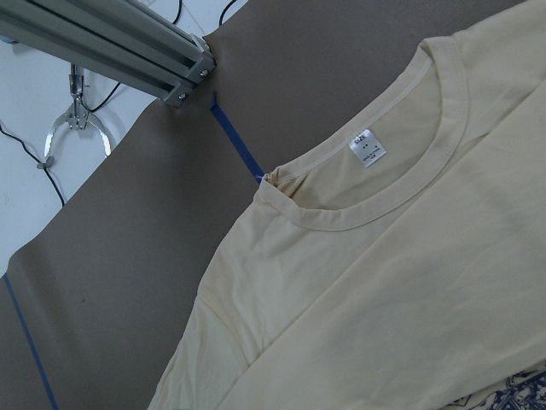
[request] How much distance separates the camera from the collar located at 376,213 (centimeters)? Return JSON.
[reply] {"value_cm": 31.9}
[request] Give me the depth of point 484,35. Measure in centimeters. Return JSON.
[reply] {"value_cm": 28.8}
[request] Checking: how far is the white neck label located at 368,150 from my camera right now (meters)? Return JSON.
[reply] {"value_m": 0.325}
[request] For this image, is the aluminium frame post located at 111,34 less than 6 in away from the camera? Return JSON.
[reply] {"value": false}
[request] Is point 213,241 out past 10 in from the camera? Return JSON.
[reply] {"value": true}
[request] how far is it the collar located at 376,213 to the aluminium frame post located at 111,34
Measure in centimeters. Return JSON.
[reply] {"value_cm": 24.9}
